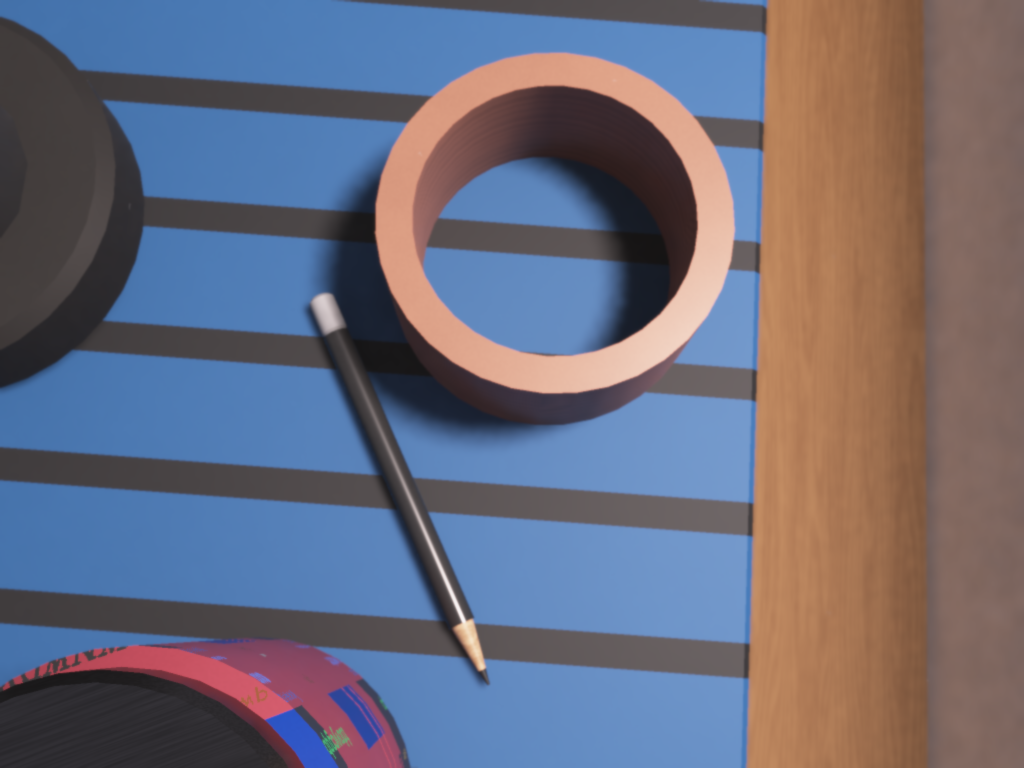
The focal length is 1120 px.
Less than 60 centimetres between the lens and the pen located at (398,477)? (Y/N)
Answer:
Y
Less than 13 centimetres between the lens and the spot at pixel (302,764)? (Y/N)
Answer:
N
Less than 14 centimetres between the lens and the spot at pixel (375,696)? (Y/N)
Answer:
N
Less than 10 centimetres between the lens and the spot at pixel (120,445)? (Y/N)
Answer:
N
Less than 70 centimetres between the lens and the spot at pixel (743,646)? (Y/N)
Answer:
Y
